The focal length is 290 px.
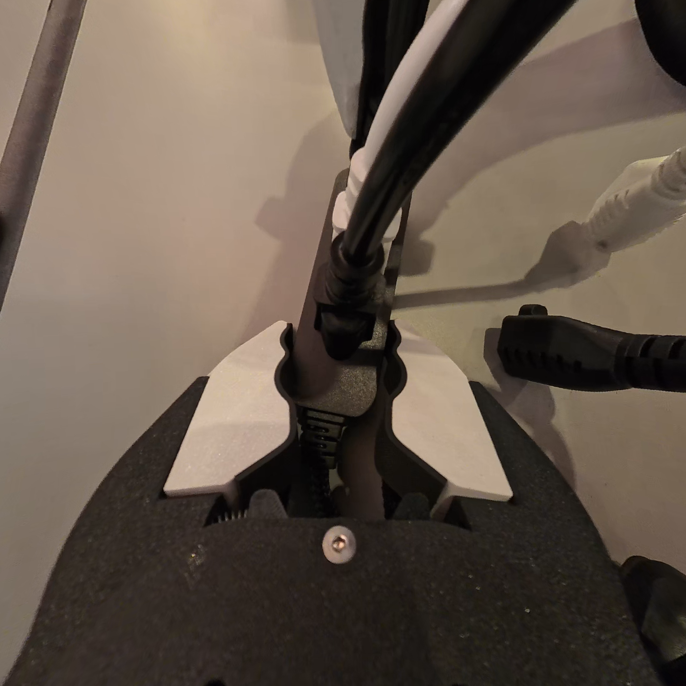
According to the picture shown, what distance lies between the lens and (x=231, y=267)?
0.507ft

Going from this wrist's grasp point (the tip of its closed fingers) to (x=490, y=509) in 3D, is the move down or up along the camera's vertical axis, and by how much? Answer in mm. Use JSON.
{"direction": "down", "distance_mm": 42}

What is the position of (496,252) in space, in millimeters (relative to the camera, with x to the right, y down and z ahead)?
(85, -50, 159)

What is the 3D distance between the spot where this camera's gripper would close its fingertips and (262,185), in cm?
9.7

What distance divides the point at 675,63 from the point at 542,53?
0.266 ft

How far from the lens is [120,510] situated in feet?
0.187

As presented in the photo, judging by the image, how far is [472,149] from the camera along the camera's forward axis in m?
0.175

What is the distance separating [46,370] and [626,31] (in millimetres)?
413

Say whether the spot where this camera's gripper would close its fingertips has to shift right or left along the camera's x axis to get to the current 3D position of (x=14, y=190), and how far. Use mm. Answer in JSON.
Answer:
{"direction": "left", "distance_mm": 185}

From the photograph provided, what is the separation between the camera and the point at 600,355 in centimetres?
10.2

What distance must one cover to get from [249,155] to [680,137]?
266mm

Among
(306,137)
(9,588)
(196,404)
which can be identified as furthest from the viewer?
(306,137)

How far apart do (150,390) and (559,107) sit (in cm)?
29.1

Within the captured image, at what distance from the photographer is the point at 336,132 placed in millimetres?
176

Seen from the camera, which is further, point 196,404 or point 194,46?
point 194,46

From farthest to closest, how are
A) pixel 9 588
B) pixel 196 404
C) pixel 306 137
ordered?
pixel 306 137 > pixel 9 588 > pixel 196 404

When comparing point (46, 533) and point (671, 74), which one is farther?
point (671, 74)

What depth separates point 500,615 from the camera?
42mm

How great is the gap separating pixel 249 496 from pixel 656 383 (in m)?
0.125

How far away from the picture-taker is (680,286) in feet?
0.510

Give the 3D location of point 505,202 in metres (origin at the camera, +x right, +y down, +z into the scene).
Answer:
(0.094, -0.081, 0.166)

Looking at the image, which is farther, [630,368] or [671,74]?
[671,74]

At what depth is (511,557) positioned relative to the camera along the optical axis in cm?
5.2

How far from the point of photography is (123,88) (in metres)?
0.181

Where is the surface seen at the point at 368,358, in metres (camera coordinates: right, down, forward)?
(0.010, 0.006, 0.117)

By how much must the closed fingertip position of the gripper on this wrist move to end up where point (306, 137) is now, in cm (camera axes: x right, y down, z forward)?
(-2.2, -11.7, 3.1)
